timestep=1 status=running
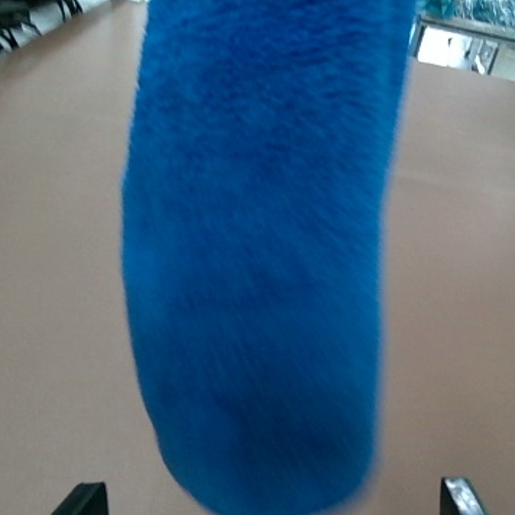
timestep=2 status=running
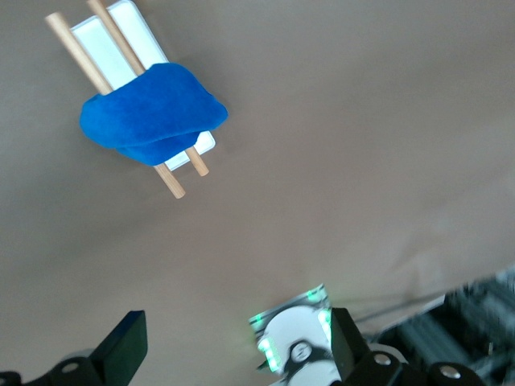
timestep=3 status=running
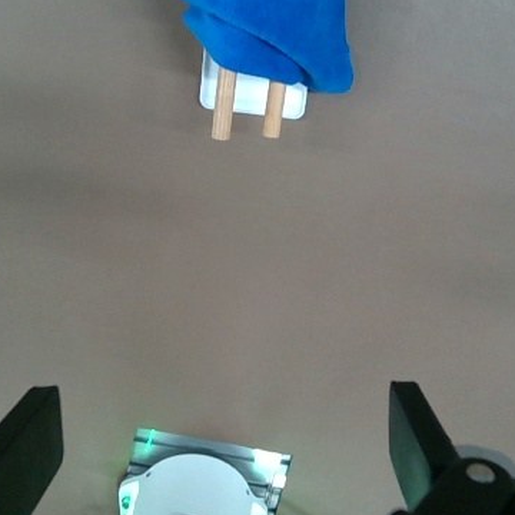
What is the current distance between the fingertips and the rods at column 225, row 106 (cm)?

29.3

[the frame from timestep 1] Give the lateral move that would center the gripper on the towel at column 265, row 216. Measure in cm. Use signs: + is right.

-0.1

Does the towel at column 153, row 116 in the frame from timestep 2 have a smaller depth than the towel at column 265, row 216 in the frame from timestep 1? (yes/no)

no

